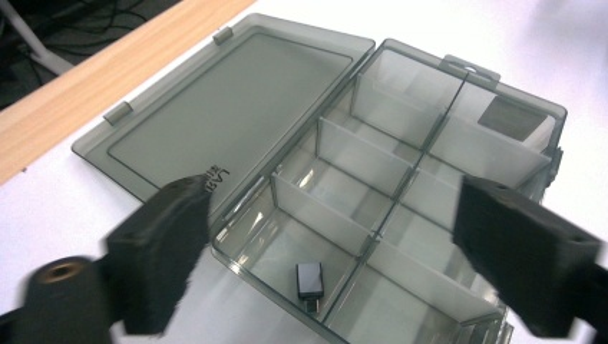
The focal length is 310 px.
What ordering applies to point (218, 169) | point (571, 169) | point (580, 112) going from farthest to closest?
point (580, 112), point (571, 169), point (218, 169)

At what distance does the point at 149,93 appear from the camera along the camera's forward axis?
0.823ft

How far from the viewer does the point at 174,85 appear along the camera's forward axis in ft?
0.847

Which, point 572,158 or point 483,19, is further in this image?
point 483,19

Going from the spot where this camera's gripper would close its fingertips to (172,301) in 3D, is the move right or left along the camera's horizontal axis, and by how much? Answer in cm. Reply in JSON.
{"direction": "left", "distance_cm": 3.9}

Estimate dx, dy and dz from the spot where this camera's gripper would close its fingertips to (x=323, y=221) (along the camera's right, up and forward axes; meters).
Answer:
(0.001, -0.020, 0.063)

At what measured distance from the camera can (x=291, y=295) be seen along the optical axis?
0.176m

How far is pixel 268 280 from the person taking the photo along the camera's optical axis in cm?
18.1

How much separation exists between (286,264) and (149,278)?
13.1 centimetres

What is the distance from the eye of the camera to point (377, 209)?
20.4 cm

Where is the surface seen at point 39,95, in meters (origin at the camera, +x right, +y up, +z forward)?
(-0.247, 0.072, 0.288)

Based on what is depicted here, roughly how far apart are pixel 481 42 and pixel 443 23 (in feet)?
0.141

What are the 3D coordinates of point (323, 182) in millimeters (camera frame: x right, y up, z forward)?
(13, -7, 215)

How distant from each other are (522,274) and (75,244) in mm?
230

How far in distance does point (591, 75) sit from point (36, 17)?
6.669 ft

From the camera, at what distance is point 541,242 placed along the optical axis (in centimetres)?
6.6

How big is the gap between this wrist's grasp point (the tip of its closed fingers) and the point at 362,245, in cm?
6.6

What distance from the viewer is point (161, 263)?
2.55 inches

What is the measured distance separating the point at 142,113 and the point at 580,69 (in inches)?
15.20

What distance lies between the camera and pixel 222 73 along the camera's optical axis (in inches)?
10.56

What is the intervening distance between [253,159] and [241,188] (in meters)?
0.029

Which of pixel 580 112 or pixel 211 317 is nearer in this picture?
pixel 211 317

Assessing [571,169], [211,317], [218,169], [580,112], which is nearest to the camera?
[211,317]

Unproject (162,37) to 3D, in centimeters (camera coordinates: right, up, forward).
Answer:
(-15.3, 14.5, 33.4)

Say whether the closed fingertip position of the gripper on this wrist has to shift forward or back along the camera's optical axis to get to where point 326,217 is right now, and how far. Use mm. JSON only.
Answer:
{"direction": "forward", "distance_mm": 57}

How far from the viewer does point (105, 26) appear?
56.80 inches
